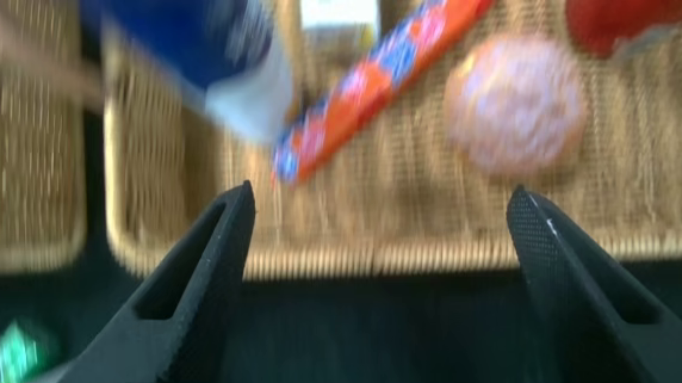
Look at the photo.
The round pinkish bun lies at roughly 18.3 cm from the camera.
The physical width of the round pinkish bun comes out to 6.8 cm.
